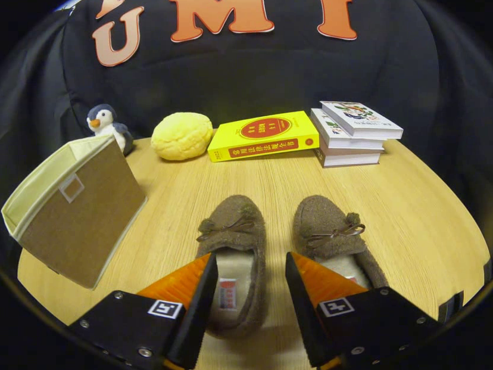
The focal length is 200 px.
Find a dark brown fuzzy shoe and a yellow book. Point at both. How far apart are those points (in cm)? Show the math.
Dark brown fuzzy shoe: at (231, 238), depth: about 18.7 cm
Yellow book: at (279, 132), depth: about 45.2 cm
Difference across the image: about 21.0 cm
Depth difference = 45.2 - 18.7 = 26.5 cm
Total distance = sqrt(difference across the image^2 + depth difference^2) = sqrt(21.0^2 + 26.5^2) = 33.8 cm
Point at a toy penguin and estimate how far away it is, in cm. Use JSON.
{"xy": [102, 114], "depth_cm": 42.8}
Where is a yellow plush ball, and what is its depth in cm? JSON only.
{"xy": [181, 135], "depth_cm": 43.1}
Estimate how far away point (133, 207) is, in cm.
32.8
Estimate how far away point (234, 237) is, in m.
0.19
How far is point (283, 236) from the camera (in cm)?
26.9
